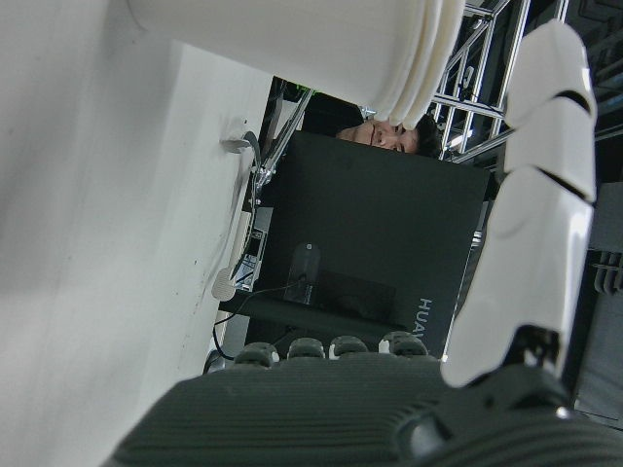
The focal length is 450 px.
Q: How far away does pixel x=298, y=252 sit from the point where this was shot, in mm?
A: 725
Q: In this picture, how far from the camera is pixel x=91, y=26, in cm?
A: 15
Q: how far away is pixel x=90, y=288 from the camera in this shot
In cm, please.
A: 20
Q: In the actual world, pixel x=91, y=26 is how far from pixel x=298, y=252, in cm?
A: 58
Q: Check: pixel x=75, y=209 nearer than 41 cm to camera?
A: Yes
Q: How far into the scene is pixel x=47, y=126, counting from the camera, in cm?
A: 14
